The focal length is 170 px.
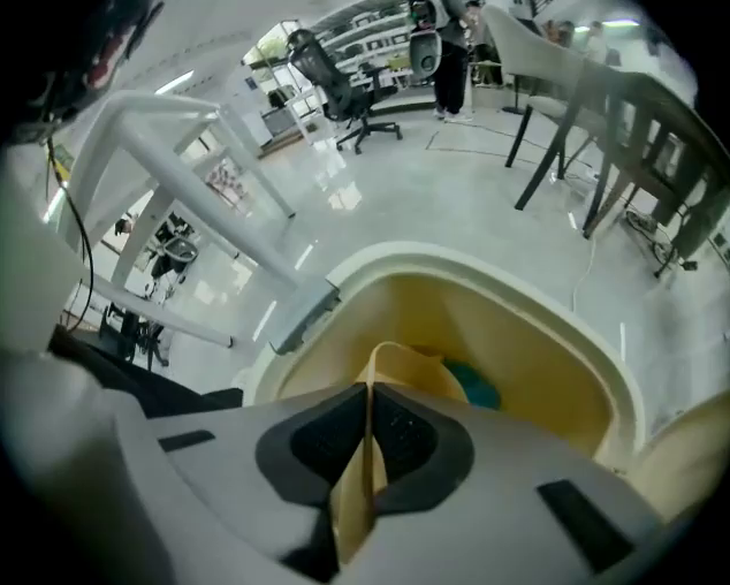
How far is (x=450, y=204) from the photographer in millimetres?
690

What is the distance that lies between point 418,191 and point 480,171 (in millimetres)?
414

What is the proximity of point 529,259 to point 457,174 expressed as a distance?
2.069ft

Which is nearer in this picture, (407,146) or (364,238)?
(364,238)

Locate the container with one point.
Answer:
[404,372]

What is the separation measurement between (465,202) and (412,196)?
0.257 meters

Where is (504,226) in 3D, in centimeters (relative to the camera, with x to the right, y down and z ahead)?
(55.1, -26.5, 55.3)

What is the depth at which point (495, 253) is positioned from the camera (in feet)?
1.700

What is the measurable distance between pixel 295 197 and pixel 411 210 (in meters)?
0.972

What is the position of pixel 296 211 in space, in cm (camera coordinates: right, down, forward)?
(-47.2, -55.9, 109.5)

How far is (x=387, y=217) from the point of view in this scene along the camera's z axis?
769mm

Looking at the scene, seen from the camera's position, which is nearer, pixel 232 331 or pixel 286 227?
pixel 232 331

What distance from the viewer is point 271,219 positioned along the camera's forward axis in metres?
1.185

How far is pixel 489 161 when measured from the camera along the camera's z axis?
777 mm

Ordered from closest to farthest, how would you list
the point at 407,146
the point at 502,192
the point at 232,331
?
the point at 502,192
the point at 232,331
the point at 407,146

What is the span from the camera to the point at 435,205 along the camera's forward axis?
28.13 inches

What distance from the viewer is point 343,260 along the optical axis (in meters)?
0.726

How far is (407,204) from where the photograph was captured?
77.4 cm
